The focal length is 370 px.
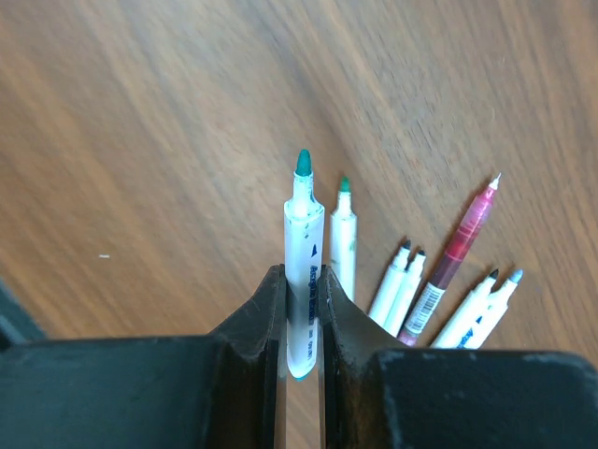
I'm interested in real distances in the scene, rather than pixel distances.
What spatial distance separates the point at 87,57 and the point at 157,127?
0.045 m

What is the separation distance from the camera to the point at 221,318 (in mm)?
219

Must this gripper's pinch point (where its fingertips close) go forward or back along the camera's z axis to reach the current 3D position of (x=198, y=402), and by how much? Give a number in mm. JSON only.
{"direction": "back", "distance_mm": 114}

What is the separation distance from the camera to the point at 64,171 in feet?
0.636

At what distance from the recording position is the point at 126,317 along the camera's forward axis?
0.223 metres

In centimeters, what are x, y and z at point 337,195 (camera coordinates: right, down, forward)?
(1.6, -1.8, 18.8)

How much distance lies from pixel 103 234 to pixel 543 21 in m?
0.240

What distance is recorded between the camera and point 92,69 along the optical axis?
17.6 centimetres

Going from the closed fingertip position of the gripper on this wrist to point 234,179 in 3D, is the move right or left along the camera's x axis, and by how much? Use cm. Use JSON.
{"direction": "left", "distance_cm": 3.5}

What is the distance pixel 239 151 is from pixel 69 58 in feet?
0.300

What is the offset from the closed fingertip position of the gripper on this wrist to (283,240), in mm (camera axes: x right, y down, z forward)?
(-11, -12, 50)

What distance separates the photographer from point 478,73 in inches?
6.51

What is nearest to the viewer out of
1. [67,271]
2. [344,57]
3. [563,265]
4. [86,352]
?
[86,352]

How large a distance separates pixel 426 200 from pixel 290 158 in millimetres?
72

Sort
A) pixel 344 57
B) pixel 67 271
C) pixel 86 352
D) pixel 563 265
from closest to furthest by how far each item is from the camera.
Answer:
pixel 86 352
pixel 344 57
pixel 563 265
pixel 67 271

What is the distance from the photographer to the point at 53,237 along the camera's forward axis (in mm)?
208

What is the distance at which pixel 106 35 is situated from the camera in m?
0.170

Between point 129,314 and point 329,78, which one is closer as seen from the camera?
point 329,78

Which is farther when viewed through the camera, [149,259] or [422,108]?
[149,259]

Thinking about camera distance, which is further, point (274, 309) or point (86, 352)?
point (274, 309)

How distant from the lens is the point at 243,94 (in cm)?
17.5

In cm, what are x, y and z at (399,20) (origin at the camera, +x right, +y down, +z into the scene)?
(4.1, -9.2, 16.0)

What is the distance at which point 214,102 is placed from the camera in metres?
0.177

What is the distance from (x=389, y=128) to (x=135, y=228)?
0.477 feet

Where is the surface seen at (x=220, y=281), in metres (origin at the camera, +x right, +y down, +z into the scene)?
(-0.049, 0.029, 0.210)

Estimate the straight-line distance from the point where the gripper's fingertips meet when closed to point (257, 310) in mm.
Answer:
53

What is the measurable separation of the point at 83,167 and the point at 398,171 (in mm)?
164
